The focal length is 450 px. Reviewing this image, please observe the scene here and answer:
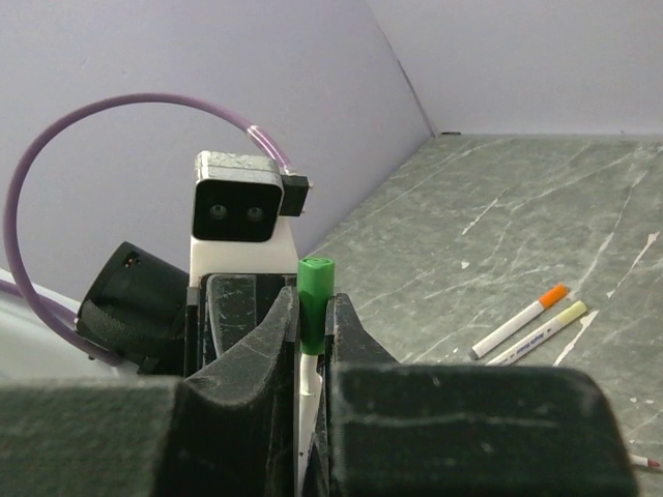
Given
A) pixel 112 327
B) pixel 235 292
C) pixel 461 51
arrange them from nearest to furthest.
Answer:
pixel 235 292 < pixel 112 327 < pixel 461 51

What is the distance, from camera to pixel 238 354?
0.301 ft

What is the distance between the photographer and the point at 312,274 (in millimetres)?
133

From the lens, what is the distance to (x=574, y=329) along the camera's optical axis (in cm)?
43.5

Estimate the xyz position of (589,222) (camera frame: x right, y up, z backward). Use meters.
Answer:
(0.307, 0.031, -0.526)

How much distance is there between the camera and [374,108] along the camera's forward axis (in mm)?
873

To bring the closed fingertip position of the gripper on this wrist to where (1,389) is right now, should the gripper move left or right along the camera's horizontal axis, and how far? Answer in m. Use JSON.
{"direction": "left", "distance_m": 0.022}

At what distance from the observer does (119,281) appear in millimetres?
271

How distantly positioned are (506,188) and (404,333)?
0.277 metres

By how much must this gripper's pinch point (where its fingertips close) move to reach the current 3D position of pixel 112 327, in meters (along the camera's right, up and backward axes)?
(-0.123, -0.028, -0.112)

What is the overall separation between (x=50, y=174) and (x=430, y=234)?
1.824 feet

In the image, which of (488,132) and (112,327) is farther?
(488,132)

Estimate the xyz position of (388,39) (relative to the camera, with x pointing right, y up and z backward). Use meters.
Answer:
(0.110, 0.398, -0.850)

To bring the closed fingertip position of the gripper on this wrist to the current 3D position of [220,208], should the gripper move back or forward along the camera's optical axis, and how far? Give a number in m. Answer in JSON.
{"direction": "forward", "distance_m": 0.070}

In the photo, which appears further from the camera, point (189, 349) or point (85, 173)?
point (85, 173)

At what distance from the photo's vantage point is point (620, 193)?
0.534 meters

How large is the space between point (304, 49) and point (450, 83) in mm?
270

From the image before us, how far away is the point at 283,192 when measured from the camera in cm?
22.3

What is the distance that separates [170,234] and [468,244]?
1.529 ft

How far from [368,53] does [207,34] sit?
0.986 feet

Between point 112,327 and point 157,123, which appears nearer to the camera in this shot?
point 112,327

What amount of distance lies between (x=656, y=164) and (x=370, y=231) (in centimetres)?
41.8

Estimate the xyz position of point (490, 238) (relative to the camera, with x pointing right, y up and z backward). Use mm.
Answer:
(213, 13, -598)

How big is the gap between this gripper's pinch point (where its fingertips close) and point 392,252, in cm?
55.9

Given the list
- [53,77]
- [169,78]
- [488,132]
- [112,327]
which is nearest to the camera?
[112,327]

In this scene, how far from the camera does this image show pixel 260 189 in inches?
8.57

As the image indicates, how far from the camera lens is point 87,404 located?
33 millimetres
